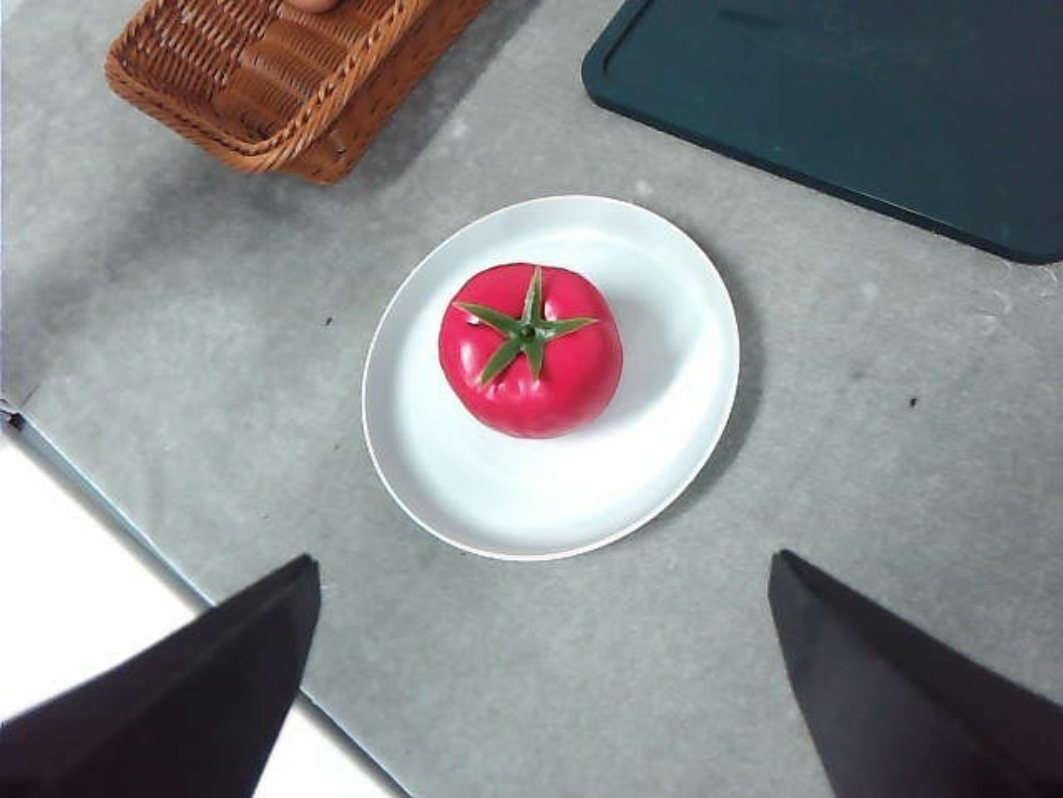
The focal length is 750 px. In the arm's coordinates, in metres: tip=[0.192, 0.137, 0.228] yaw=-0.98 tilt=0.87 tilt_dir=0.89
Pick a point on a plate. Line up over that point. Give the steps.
Plate: pixel (504, 497)
Going straight down, the gripper lands at: (716, 686)
Gap right in the image ≈ -0.089 m
Gap up in the image ≈ 0.083 m
Image right, in the arm's axes = (cos(yaw), sin(yaw)) = (cos(-0.98), sin(-0.98)) = (0.557, -0.830)
Image up, in the arm's axes = (-sin(yaw), cos(yaw)) = (0.830, 0.557)
Move = gap right × image right + gap up × image up = -0.089 × (0.557, -0.830) + 0.083 × (0.830, 0.557) = (0.019, 0.120) m
Goal = tip + move = (0.192, 0.137) + (0.019, 0.120) = (0.211, 0.257) m
Distance to move = √(0.019² + 0.120²) = 0.121 m
Lined up already (within 0.02 m)? 0.121 ≥ 0.02, so no
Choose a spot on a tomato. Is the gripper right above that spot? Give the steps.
Tomato: pixel (529, 339)
Going straight down, the gripper lands at: (716, 686)
Gap right in the image ≈ -0.055 m
Gap up in the image ≈ 0.130 m
Image right, in the arm's axes = (cos(yaw), sin(yaw)) = (cos(-0.98), sin(-0.98)) = (0.557, -0.830)
Image up, in the arm's axes = (-sin(yaw), cos(yaw)) = (0.830, 0.557)
Move = gap right × image right + gap up × image up = -0.055 × (0.557, -0.830) + 0.130 × (0.830, 0.557) = (0.077, 0.118) m
Goal = tip + move = (0.192, 0.137) + (0.077, 0.118) = (0.269, 0.255) m
Distance to move = √(0.077² + 0.118²) = 0.141 m
Lined up (within 0.02 m)? 0.141 ≥ 0.02, so no
